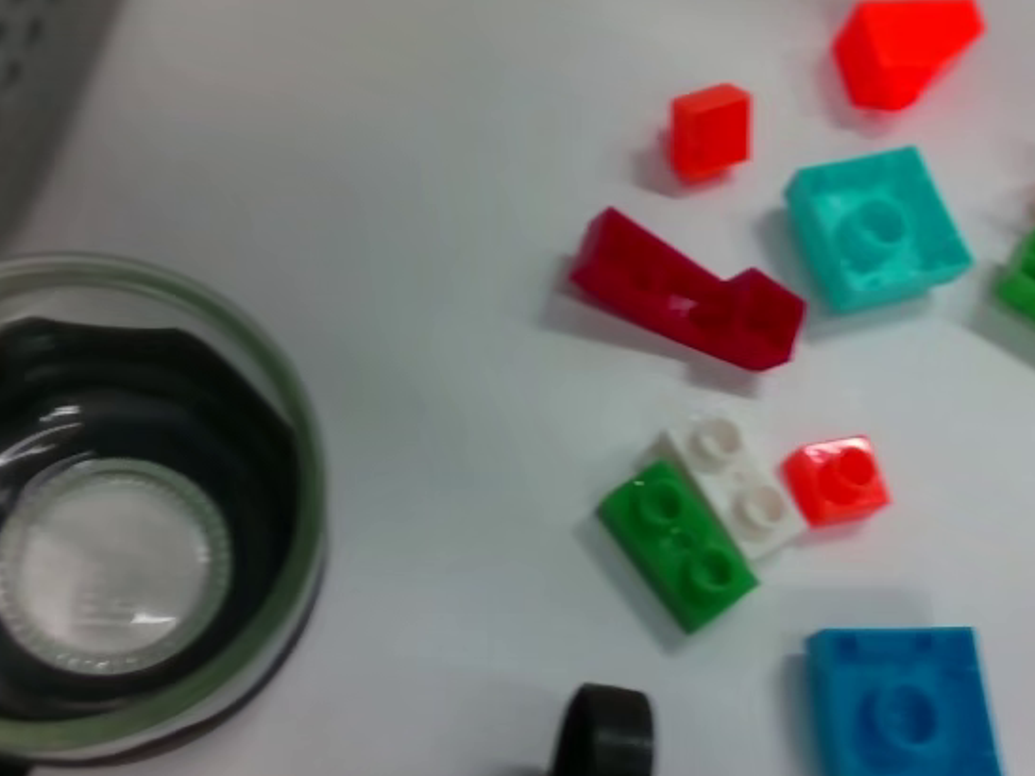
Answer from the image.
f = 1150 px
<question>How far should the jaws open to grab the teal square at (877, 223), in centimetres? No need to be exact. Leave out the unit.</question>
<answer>3</answer>
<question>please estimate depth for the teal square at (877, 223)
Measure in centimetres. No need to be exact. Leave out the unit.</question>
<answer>26</answer>
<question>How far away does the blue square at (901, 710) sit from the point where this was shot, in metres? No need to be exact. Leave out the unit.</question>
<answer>0.22</answer>
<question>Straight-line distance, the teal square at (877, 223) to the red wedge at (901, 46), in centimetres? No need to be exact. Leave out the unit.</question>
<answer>4</answer>
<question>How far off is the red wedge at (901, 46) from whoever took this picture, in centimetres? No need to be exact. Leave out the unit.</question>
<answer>27</answer>
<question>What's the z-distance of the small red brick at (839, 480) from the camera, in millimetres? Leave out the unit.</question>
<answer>234</answer>
